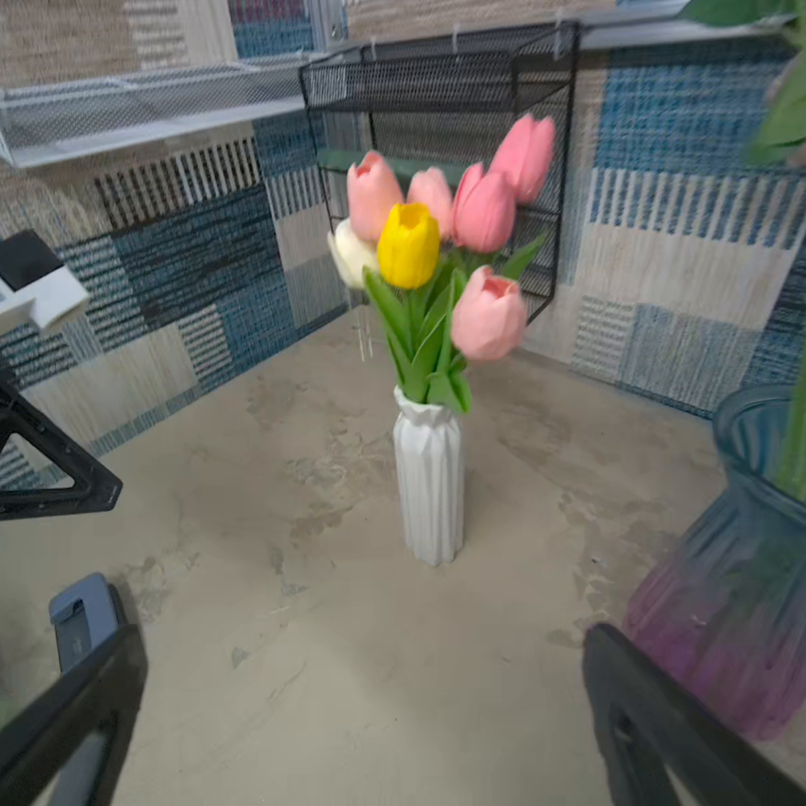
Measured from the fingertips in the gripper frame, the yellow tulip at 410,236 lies 2 centimeters right, 5 centimeters up and 19 centimeters forward.
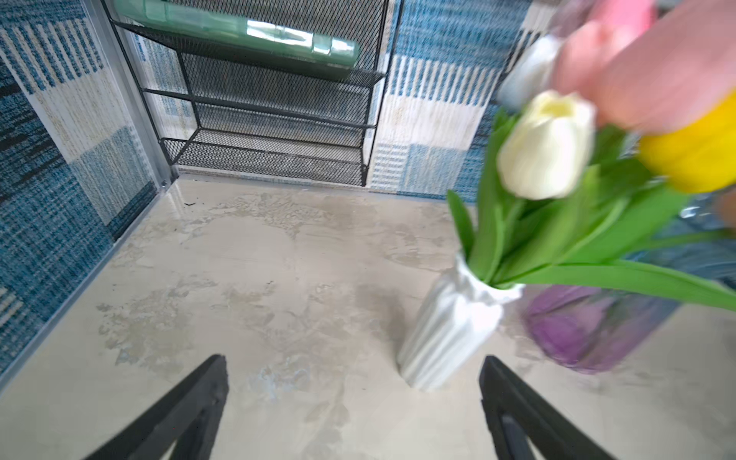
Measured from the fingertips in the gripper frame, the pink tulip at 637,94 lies 11 centimeters right, 8 centimeters up and 5 centimeters forward.
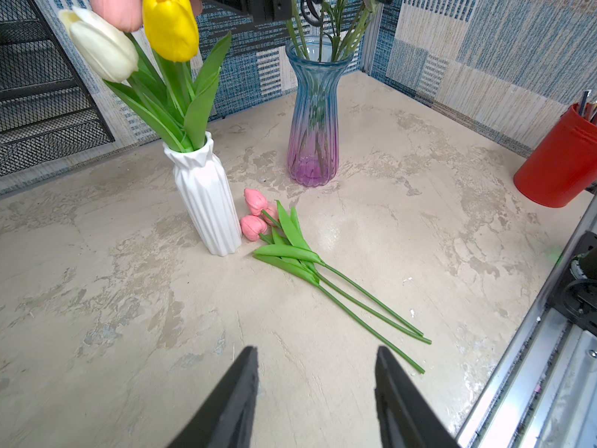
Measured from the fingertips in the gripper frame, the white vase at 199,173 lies 13 centimeters left, 0 centimeters up and 21 centimeters forward.
